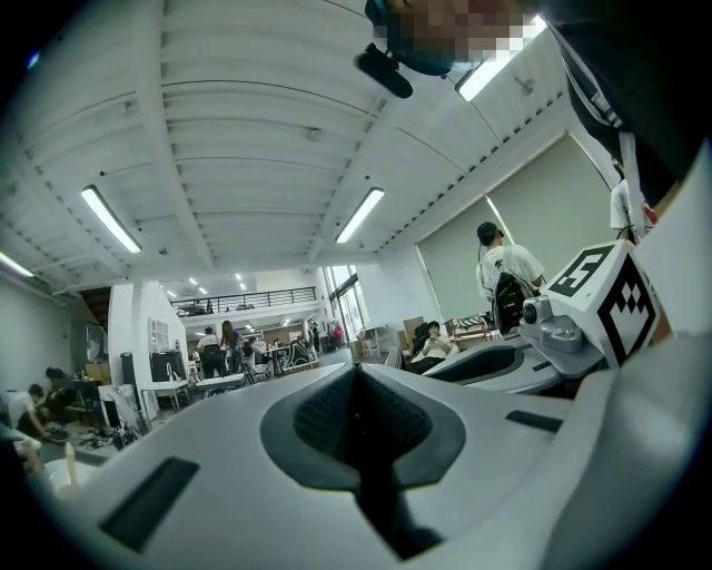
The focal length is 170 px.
Which would the camera see as farther away: pixel (266, 283) or pixel (409, 164)?

pixel (266, 283)

Find the distance between pixel (352, 197) and pixel (383, 306). Roughly is fine.

~2.7 meters

Compute the depth difference, pixel (383, 306) minus pixel (230, 264). Roughly is fine.

~1.2 meters

Tell me how far into the scene pixel (214, 306) sits, measured from the camera. Roughly is fine.

~3.4 meters

I want to know how far pixel (352, 197) is from the camera. Roughly is fine.

~2.4 meters

What's the range from the camera to pixel (473, 178)? Roughly is fine.

~2.2 meters

So how far is pixel (266, 283) from pixel (230, 264)? Roughly is fine.

~1.0 meters

